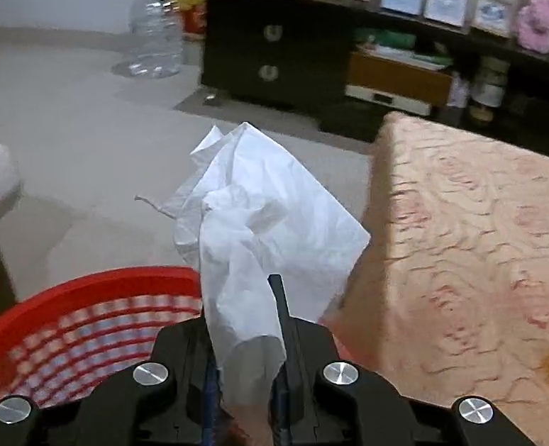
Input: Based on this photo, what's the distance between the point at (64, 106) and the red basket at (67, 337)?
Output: 145.8 cm.
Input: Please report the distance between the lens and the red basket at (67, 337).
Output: 23.9 cm.
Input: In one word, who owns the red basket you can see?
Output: Unknown
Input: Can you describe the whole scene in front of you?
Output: Your dark gripper is at the bottom of the view, holding a crumpled white piece that looks like tissue. A red basket with a grid of holes is on the left, and a pinkish-tan mottled surface is on the right. Behind them are a pale grey floor, a clear container and some dark, blurry items.
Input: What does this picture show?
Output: A crumpled white tissue-like piece is held up by a dark gripper, with a red basket and a patterned, pinkish-tan surface nearby.
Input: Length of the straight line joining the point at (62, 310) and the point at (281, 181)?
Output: 16.7 cm.
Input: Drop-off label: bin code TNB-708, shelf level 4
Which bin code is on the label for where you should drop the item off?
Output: Bin code TNB-708
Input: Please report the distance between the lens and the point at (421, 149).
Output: 56.7 cm.
